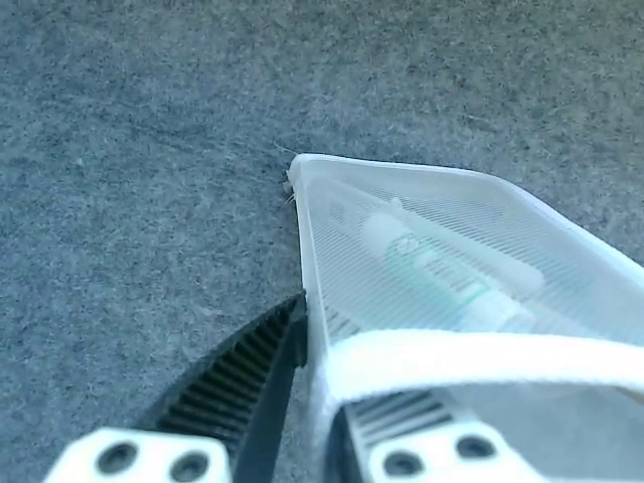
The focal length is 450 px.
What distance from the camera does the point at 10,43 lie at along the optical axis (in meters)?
0.286

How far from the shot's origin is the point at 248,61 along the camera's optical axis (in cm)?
29.0

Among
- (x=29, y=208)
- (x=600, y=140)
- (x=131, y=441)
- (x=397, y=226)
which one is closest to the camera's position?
(x=131, y=441)

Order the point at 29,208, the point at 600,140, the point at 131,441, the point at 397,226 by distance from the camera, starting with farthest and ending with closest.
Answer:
the point at 600,140 > the point at 29,208 > the point at 397,226 > the point at 131,441

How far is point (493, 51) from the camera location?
298mm

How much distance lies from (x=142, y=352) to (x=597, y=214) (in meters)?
0.282

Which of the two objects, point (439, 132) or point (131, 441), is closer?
point (131, 441)

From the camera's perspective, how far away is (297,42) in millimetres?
294

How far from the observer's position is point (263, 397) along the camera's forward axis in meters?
0.095

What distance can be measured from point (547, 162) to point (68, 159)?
11.56 inches

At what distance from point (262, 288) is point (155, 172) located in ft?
0.313

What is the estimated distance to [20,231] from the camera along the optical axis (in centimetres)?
26.5

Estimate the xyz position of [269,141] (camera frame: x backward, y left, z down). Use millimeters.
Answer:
(-281, 33, -62)

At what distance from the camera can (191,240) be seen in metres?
0.268

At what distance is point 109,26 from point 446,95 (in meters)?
0.219

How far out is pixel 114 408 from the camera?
0.819 ft

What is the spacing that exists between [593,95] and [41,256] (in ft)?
1.161

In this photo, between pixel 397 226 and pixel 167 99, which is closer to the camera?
pixel 397 226

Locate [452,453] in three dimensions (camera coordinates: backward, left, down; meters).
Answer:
(-0.073, -0.021, 0.034)

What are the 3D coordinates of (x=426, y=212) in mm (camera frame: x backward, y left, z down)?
(-259, -59, -16)

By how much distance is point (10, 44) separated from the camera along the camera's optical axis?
28.6cm

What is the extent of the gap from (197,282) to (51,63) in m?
0.167
